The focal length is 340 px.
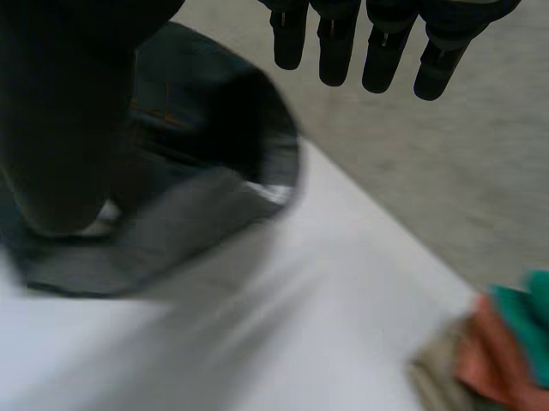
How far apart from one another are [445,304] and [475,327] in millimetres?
179

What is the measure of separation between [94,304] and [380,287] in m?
0.357

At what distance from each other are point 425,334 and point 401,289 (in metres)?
0.071

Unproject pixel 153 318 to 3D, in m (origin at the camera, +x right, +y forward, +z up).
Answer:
(-0.086, 0.246, -0.085)

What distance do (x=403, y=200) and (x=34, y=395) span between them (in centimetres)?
67.2

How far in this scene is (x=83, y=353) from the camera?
0.672 ft

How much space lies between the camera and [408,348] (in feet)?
1.276

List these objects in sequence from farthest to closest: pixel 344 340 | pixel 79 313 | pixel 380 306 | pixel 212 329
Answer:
pixel 380 306, pixel 344 340, pixel 212 329, pixel 79 313

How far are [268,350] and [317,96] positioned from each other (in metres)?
0.610

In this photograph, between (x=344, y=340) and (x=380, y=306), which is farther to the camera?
(x=380, y=306)

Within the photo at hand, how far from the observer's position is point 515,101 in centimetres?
58.0

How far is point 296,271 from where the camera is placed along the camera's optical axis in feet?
1.249

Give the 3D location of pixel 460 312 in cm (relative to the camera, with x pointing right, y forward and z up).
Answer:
(30.7, 54.5, -18.0)

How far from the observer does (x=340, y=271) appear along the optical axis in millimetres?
431

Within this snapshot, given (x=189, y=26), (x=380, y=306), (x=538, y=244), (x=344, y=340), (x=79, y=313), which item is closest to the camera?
(x=79, y=313)

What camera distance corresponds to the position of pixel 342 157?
0.758m

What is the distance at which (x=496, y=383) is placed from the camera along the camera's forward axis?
29.4 centimetres

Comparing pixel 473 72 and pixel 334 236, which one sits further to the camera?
pixel 473 72

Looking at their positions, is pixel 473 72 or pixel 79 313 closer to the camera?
pixel 79 313

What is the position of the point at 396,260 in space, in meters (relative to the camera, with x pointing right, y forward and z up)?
(0.207, 0.557, -0.096)

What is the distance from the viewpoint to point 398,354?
371 millimetres

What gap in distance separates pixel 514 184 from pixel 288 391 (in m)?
0.572

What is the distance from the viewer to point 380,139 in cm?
70.9
